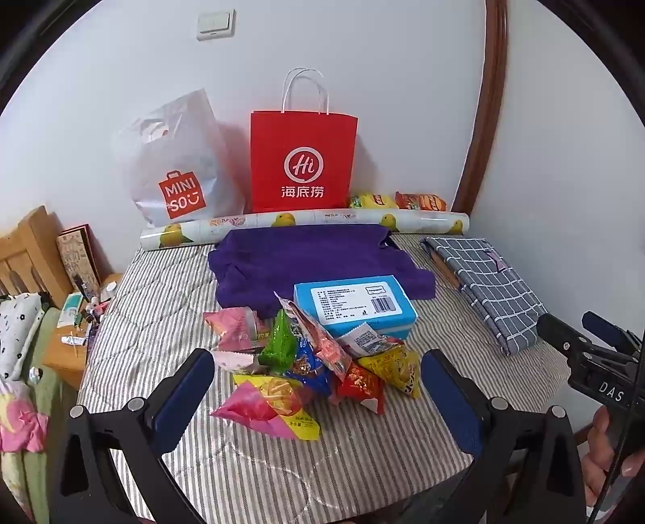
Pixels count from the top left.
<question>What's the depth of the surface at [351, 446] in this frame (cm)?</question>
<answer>roughly 23.0 centimeters</answer>
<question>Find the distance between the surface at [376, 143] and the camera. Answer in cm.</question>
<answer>roughly 59.4 centimeters</answer>
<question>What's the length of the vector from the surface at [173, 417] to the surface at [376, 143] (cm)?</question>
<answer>roughly 71.1 centimeters</answer>
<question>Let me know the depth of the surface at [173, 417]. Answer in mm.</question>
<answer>roughly 63 millimeters</answer>
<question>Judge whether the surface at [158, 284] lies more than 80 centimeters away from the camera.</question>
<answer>no</answer>
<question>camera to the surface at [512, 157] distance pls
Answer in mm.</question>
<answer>roughly 502 millimeters</answer>
